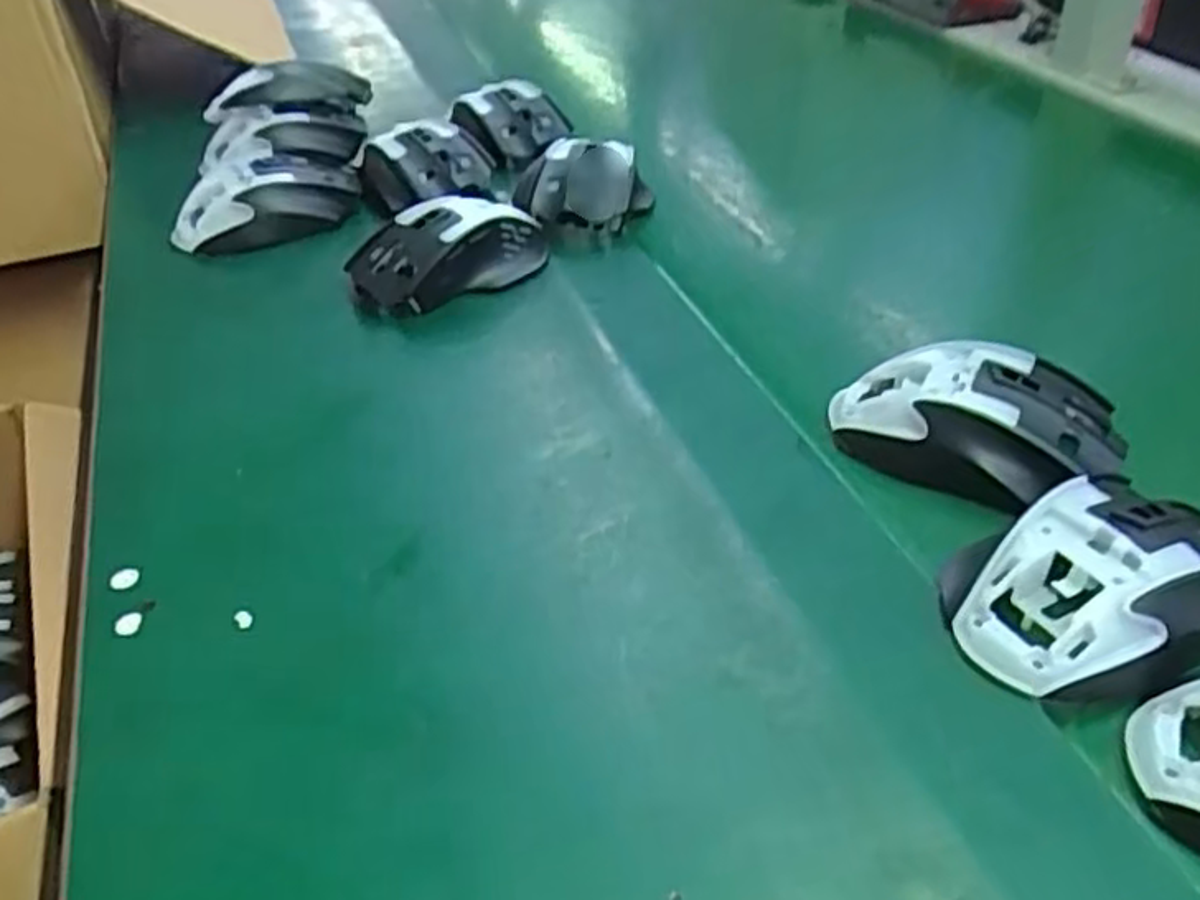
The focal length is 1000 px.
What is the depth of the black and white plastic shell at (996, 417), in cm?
41.6
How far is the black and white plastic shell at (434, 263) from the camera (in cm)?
56.2
